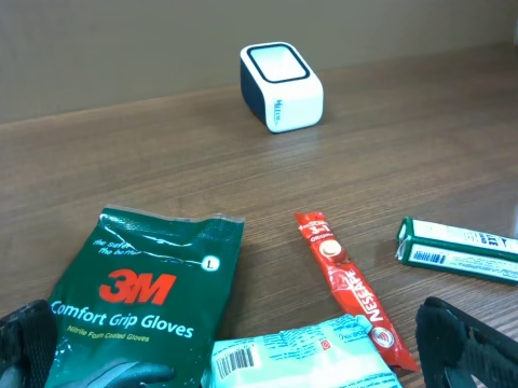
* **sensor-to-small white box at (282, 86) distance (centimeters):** 46.2
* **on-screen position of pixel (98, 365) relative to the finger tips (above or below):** below
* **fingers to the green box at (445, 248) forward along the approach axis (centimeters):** 16.3
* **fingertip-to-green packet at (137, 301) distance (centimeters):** 17.9
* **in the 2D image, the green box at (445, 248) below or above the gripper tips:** above
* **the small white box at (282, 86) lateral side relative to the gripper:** right
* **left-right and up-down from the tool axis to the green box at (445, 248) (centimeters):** 16.7 right and 9.0 down
